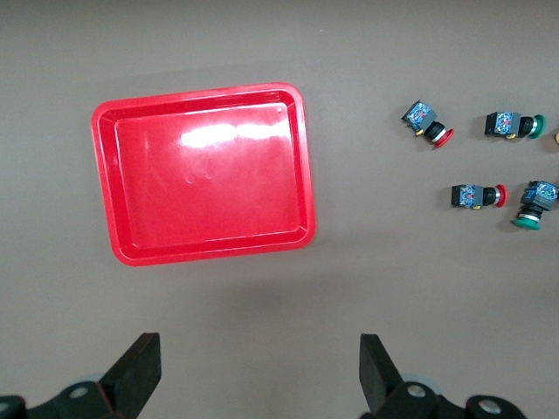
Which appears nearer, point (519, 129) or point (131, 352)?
point (131, 352)

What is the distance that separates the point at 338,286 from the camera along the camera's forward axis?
1.925 feet

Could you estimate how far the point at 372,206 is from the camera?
0.57 metres

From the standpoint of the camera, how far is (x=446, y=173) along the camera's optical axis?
56.8 cm

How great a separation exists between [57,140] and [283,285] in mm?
445

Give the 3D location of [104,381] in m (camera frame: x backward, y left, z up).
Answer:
(-0.115, 0.061, -0.058)

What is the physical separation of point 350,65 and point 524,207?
377 mm

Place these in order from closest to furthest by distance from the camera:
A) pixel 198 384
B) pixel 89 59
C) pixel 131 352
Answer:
1. pixel 131 352
2. pixel 89 59
3. pixel 198 384

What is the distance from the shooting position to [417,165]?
56.6 cm

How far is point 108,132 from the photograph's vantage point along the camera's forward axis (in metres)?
0.54

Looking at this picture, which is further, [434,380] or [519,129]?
[434,380]

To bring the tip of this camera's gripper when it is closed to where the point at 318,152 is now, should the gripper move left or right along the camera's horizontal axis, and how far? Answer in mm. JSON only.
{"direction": "right", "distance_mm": 70}

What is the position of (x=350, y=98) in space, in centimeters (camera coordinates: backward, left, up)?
(-55.1, -11.2, 18.8)

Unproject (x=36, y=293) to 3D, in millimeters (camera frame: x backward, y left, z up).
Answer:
(-578, 424, -139)

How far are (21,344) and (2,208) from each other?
0.24 m

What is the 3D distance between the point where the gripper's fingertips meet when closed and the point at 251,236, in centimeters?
41.0

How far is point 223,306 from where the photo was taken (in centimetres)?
58.7

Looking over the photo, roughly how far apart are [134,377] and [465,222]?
1.931 feet

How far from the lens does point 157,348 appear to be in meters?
0.15

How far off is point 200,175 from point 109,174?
0.14m

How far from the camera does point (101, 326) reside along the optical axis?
1.926 ft

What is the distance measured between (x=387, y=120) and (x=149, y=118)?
38.8 cm

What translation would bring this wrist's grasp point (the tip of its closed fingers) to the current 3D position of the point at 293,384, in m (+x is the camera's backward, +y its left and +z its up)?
(-0.442, -0.031, -0.246)

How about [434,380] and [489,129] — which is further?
[434,380]

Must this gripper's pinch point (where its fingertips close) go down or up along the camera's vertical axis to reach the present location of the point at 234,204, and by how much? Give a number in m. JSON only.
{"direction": "up", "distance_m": 0.077}

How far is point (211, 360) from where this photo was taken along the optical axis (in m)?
0.60

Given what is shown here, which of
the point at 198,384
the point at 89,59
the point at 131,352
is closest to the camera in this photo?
the point at 131,352
